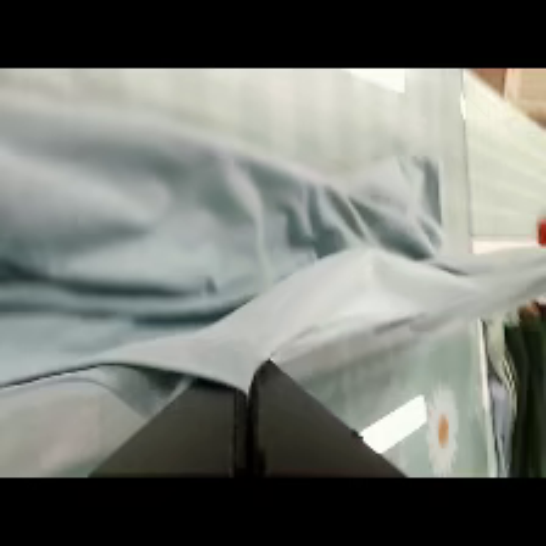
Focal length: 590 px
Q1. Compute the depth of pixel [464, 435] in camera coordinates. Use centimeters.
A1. 83.1cm

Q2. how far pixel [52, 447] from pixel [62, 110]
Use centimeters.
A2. 18.4cm

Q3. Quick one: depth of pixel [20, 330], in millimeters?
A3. 302mm

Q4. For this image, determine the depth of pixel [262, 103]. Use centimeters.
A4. 47.0cm

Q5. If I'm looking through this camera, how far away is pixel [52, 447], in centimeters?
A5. 31.4cm

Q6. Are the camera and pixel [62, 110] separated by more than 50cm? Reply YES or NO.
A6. NO

